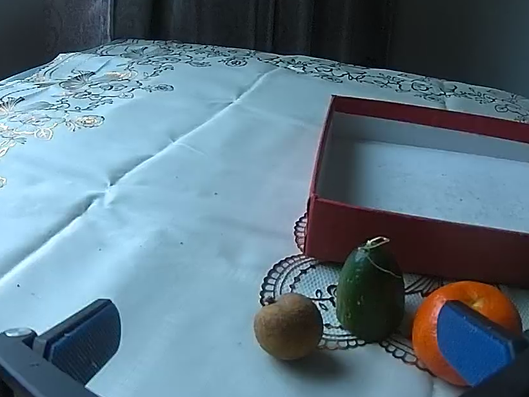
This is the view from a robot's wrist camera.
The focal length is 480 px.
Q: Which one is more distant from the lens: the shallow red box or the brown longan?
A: The shallow red box
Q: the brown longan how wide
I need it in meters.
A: Roughly 0.027 metres
